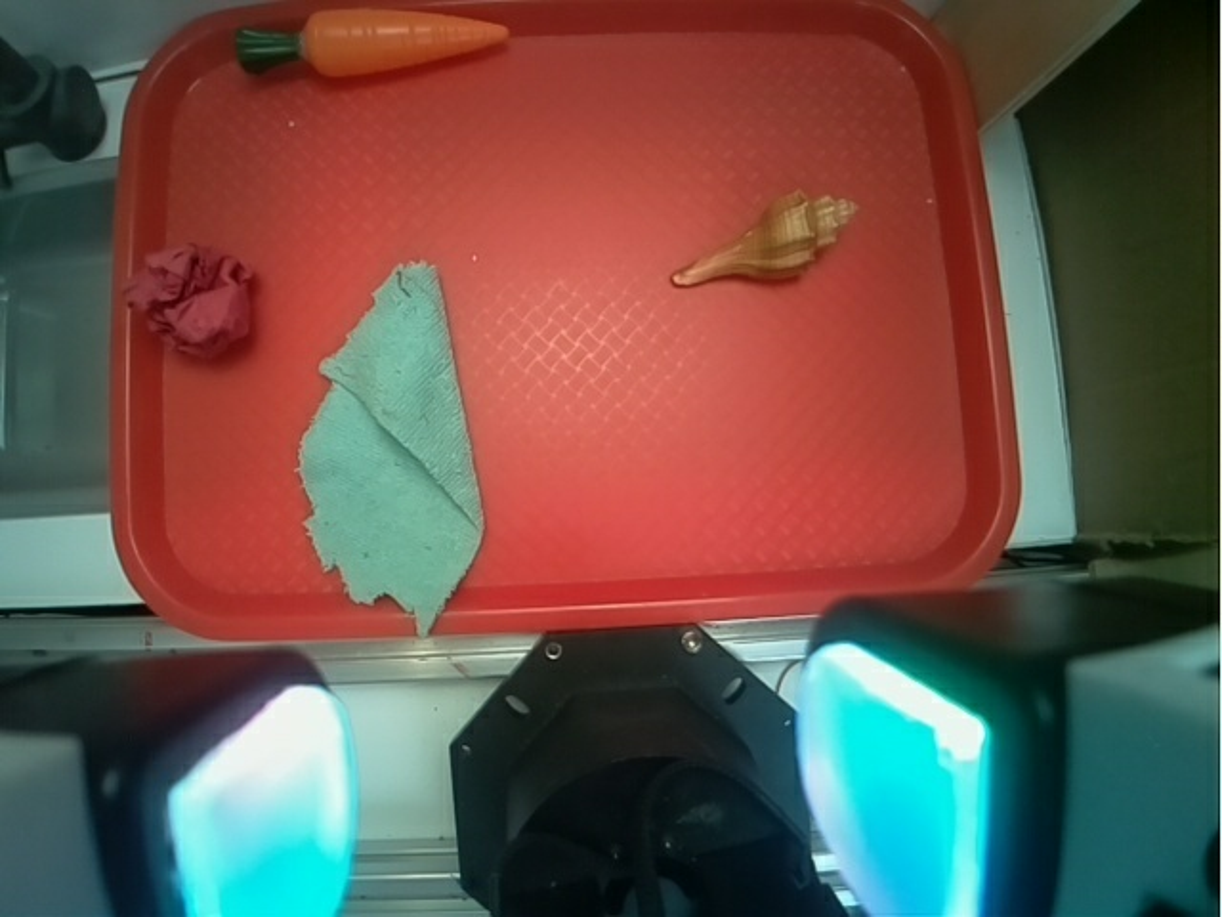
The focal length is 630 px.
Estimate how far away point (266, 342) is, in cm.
29.3
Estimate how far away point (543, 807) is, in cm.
20.1
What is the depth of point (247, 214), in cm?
29.6
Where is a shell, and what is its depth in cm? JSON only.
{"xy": [770, 241], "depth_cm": 27.7}
